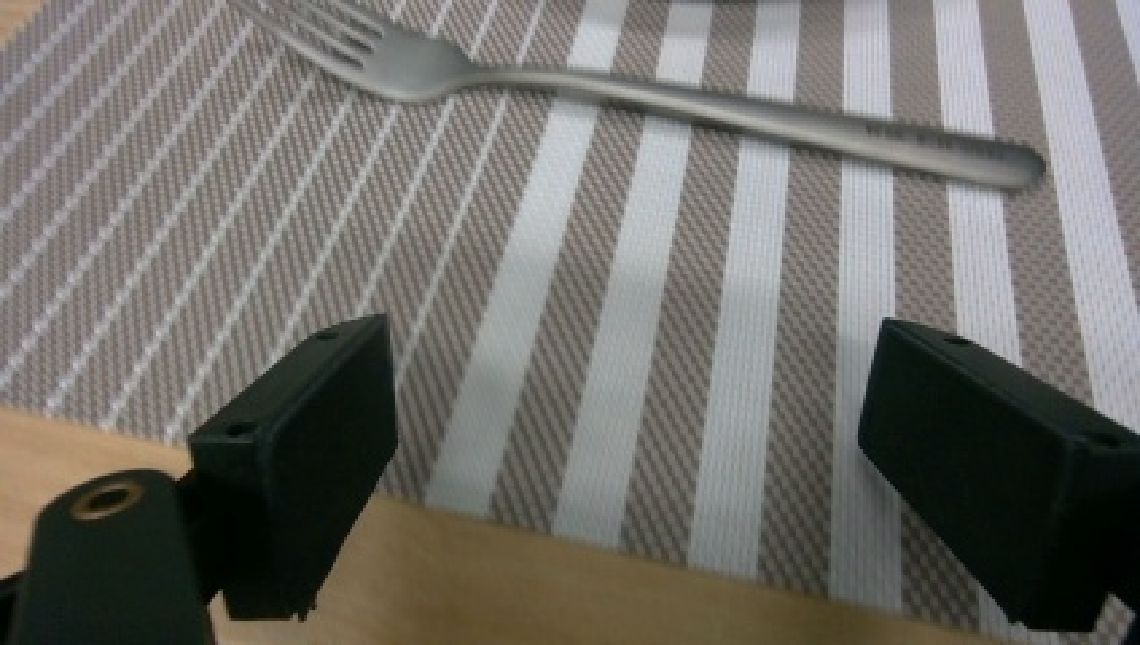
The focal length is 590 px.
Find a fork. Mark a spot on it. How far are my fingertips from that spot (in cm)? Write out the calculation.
Where the fingertips would meet: pixel (615, 356), depth ~ 11.2 cm
Fork: pixel (404, 65), depth ~ 14.6 cm
Ahead = object depth - fingertip depth = 14.6 - 11.2 = 3.4 cm
Right of the fingertips ~ -5.0 cm
Down from the fingertips ~ -7.1 cm
Total distance = sqrt(ahead**2 + right**2 + down**2) = sqrt(3.4**2 + (-5.0)**2 + (-7.1)**2) = 9.3 cm
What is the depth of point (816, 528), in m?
0.097
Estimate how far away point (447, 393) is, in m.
0.109
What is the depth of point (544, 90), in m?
0.142
